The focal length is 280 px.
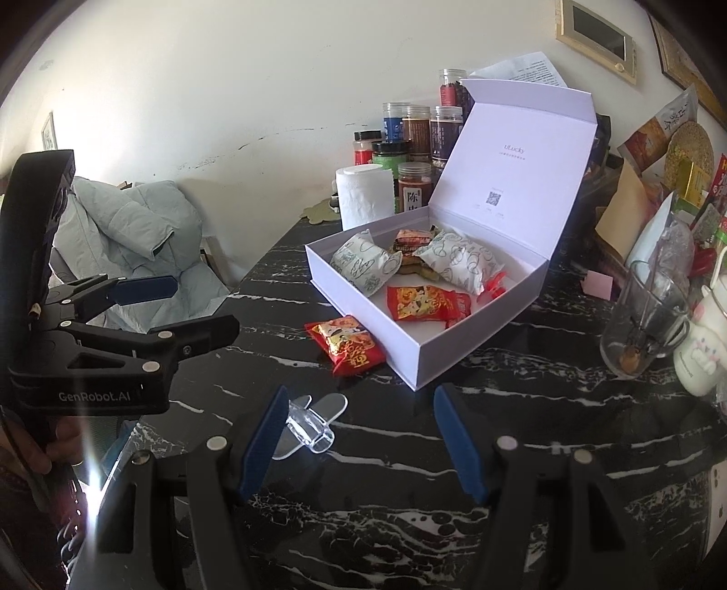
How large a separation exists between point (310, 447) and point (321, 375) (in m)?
0.077

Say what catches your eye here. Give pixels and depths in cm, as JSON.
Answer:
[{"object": "loose red packet", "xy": [348, 347], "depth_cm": 25.7}, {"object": "clip", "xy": [311, 427], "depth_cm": 21.9}]

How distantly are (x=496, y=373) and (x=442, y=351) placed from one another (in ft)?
0.224

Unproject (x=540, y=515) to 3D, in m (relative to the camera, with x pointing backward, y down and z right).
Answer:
(-0.136, 0.152, 0.136)

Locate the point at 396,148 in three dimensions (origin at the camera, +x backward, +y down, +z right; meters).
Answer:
(-0.442, -0.303, 0.065)

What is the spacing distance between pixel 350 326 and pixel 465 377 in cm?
12.5

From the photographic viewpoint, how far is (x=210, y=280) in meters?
0.828

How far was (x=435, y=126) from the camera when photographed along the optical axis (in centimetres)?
39.5

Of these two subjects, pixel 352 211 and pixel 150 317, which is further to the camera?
pixel 150 317

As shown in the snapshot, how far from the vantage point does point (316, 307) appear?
1.139 feet

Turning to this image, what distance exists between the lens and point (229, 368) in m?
0.284

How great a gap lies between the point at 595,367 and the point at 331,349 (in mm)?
292

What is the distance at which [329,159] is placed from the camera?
1.987ft

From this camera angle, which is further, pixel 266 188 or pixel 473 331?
pixel 266 188

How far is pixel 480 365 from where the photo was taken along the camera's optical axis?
25.5 centimetres

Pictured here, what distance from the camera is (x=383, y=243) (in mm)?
417

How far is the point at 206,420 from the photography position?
0.233 m

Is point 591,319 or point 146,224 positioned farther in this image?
point 146,224
